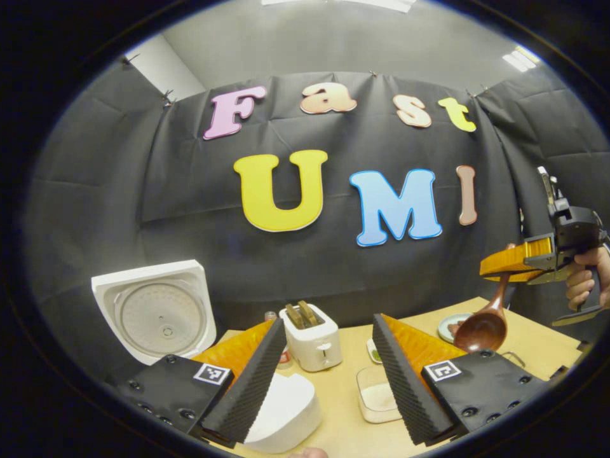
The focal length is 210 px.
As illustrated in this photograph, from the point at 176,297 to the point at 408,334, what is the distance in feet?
1.38

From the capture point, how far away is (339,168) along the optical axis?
0.75m

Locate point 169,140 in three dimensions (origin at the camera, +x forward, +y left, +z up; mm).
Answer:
(767, 707, 503)

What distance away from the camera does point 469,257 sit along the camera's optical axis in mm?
721

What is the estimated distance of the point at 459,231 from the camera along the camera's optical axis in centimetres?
72.1

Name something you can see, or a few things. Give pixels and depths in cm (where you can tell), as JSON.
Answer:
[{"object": "wooden spoon", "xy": [483, 327]}, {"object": "white rice cooker", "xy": [282, 413]}, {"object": "white toaster", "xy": [309, 333], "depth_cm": 48.3}]

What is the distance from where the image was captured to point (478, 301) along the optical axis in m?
0.64

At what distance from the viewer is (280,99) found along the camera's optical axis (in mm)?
765

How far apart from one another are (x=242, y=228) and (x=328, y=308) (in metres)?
0.50

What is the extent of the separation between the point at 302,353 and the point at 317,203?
1.907 feet

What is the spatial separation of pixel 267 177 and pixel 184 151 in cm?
46.9

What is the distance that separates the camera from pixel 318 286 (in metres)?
0.76

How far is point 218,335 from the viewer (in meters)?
0.77

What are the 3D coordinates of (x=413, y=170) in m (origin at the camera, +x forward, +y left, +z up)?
(0.735, -0.454, 0.285)

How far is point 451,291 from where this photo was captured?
73.3cm
